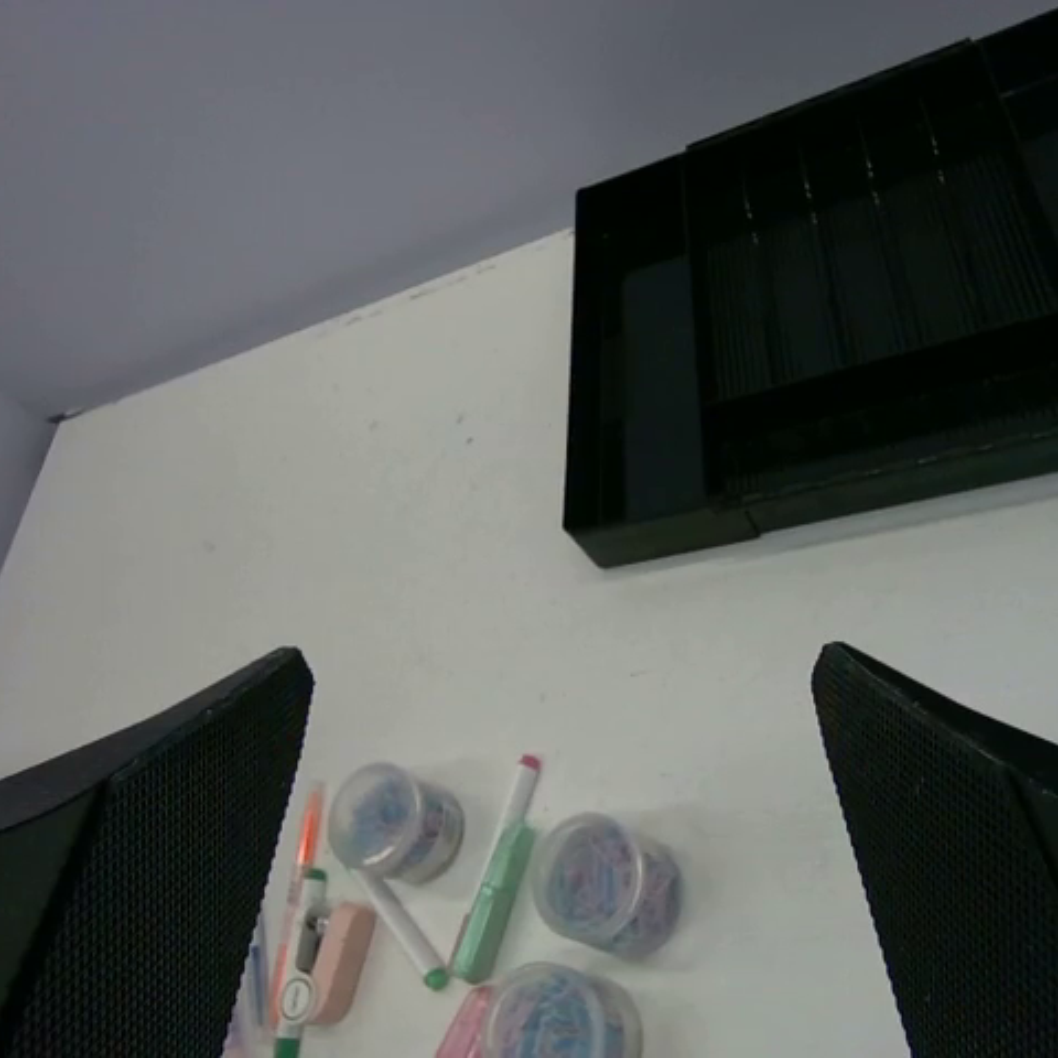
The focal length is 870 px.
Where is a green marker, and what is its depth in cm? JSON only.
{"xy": [494, 898], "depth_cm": 46.1}
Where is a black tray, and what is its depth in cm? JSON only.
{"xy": [673, 534], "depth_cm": 51.0}
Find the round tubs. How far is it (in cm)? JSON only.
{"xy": [393, 818], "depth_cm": 47.5}
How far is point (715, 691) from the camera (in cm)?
48.0
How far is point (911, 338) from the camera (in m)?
0.529
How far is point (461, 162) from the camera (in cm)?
71.8
